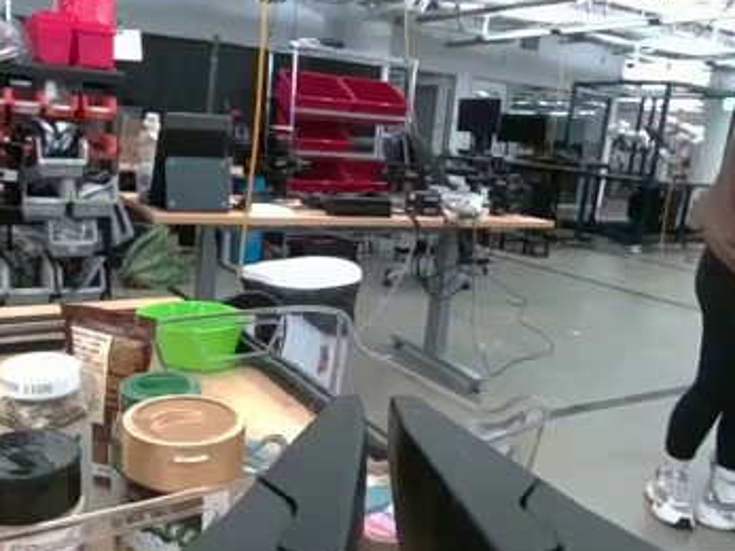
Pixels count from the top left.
Query: Of the two, the point at column 649, row 376 and the point at column 68, row 168, which one is farther back?
A. the point at column 68, row 168
B. the point at column 649, row 376
Result: B
Query: How much distance separates the camera from the point at column 265, row 543?
A. 0.03 metres
B. 0.06 metres
Result: B
Query: Give the depth of the point at column 467, row 329 relative to the camera.
A. 1.80 metres
B. 8.51 metres
C. 3.91 metres
D. 0.82 metres
Result: C
